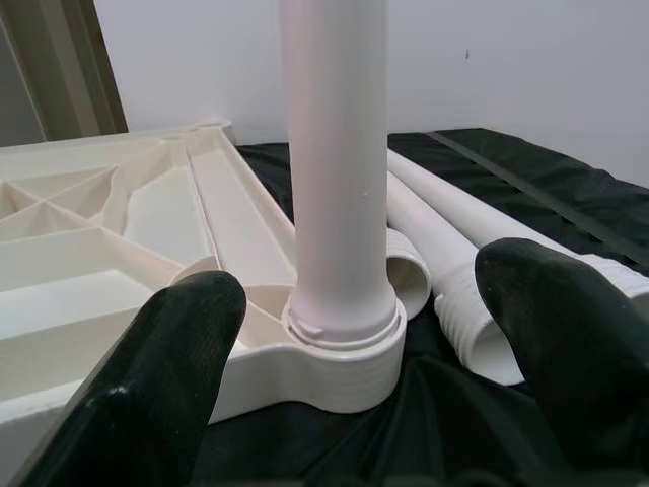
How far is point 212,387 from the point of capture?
79mm

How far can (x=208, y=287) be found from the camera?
87 millimetres

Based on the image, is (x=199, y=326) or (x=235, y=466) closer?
(x=199, y=326)

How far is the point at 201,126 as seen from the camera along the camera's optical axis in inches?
21.14

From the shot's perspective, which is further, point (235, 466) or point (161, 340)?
point (235, 466)

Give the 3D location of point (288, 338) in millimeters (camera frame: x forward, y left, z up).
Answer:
(165, 15, -41)

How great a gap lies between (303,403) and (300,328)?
0.119 feet

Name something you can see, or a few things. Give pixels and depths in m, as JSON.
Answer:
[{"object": "corner socket", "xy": [335, 355], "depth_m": 0.153}, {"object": "upright leg", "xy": [335, 152], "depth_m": 0.130}]

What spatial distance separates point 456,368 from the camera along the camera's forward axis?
180 mm

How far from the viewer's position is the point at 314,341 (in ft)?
0.52

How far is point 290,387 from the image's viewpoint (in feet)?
0.55

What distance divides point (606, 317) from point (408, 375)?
127mm

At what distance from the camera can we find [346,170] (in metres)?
0.13

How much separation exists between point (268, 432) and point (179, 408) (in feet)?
0.35

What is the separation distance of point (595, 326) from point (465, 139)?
57.7 cm

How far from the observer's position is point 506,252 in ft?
0.31

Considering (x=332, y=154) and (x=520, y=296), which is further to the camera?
(x=332, y=154)

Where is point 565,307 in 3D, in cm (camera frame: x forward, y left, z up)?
(7.0, -4.1, -1.2)
